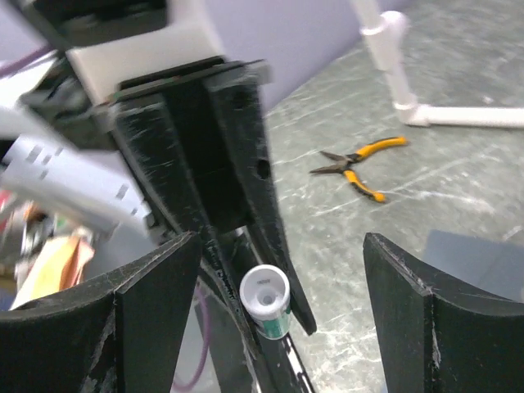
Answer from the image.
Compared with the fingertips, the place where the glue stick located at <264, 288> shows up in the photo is lower.
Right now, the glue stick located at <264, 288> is 0.9 inches from the gripper tips.
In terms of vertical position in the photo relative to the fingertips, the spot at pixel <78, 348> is further down.
